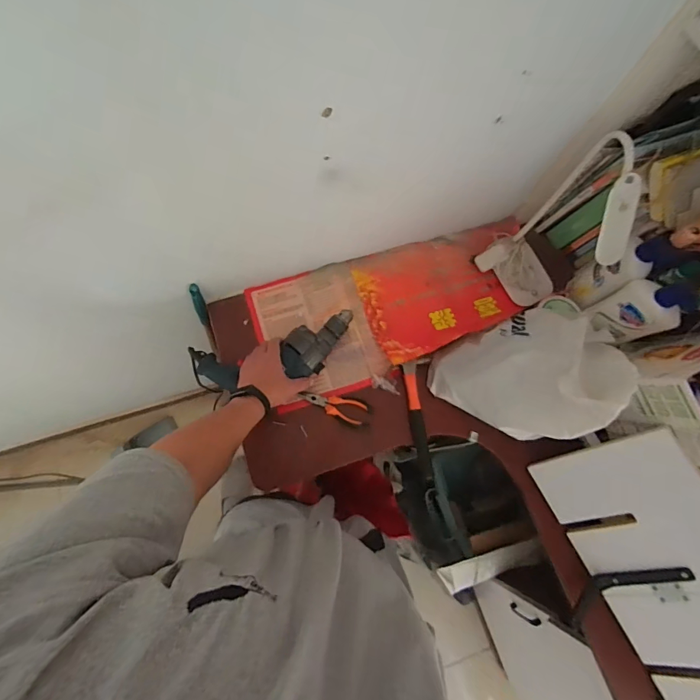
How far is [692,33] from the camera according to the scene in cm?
53.0

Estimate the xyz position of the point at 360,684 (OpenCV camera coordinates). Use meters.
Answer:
(0.005, 0.222, 0.283)

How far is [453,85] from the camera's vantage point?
0.704 m

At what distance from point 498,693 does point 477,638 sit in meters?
0.185

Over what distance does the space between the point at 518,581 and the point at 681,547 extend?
1.751 feet

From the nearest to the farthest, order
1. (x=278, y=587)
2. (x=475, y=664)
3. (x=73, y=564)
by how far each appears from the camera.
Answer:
(x=73, y=564)
(x=278, y=587)
(x=475, y=664)

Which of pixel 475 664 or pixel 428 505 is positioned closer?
pixel 428 505

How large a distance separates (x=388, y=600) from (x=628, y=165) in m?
0.700

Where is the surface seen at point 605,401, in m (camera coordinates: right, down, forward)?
(0.366, 0.072, 0.613)

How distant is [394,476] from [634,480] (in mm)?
730

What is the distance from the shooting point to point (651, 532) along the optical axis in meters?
0.698

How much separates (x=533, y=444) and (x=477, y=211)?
0.502 metres

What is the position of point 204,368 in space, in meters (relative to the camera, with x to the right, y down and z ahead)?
(-0.292, 0.033, 0.780)

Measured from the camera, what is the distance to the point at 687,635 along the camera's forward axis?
27.27 inches

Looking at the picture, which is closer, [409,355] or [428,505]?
[409,355]

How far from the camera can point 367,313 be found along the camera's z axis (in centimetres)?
86.7

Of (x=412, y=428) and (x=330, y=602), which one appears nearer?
(x=330, y=602)

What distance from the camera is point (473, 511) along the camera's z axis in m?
1.164

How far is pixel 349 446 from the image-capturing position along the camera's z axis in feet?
2.630

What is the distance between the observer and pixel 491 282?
926 millimetres

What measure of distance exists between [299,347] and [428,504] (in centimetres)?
80.7

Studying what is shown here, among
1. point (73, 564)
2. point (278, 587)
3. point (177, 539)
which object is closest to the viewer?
point (73, 564)

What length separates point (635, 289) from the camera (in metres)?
0.749
